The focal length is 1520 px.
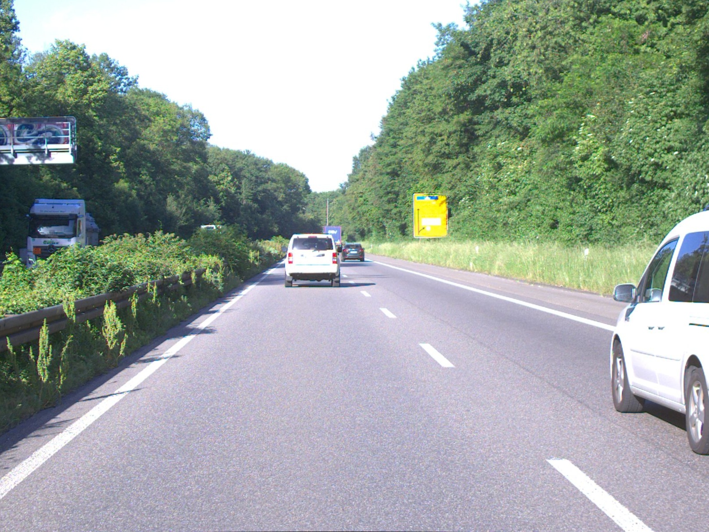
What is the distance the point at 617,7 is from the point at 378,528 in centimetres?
6558

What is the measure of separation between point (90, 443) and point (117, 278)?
10.9 meters

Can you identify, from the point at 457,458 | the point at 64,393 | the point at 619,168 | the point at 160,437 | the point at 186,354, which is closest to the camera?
the point at 457,458

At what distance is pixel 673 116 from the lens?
48677mm

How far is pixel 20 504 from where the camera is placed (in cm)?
862

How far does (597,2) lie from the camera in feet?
223

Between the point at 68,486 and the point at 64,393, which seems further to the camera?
the point at 64,393

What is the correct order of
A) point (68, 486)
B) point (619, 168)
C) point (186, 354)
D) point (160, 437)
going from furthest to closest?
1. point (619, 168)
2. point (186, 354)
3. point (160, 437)
4. point (68, 486)

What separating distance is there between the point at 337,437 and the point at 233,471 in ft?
6.10

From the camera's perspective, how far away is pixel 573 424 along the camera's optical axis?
41.5 ft

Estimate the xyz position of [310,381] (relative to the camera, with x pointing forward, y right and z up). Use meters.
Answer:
(16.21, -0.47, -1.23)

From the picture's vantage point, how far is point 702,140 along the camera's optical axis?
43818 millimetres

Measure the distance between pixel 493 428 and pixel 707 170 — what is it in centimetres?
3218

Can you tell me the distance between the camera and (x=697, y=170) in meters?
44.1

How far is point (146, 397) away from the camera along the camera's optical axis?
47.8ft

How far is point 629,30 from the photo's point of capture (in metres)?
61.7

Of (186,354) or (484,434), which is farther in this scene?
(186,354)

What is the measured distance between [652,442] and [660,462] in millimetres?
1163

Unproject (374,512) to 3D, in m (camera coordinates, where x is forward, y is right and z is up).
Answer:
(8.56, 0.11, -1.38)

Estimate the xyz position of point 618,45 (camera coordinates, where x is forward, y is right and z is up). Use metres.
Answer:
(61.64, 10.70, 8.87)

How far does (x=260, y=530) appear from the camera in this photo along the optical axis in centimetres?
800

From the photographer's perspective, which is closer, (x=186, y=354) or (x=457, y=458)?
(x=457, y=458)

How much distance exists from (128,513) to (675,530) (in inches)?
116
